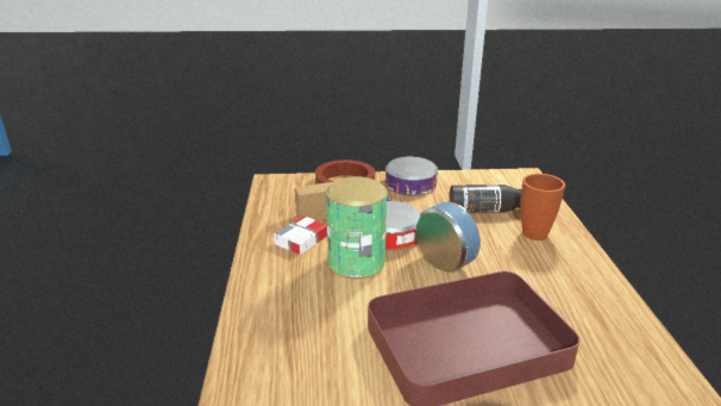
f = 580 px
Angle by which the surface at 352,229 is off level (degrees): 90 deg
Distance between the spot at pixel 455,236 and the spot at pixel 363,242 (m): 0.111 m
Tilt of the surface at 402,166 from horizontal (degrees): 0 deg
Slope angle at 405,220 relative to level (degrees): 2 deg
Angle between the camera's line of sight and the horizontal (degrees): 28 deg
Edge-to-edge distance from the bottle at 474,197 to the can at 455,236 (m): 0.093 m
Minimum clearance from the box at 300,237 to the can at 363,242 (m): 0.036 m
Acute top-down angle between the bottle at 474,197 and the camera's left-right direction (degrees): 1 deg
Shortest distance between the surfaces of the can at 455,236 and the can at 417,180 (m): 0.150 m
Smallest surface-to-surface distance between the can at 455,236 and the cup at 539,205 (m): 0.110 m
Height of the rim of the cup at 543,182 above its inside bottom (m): 0.079 m
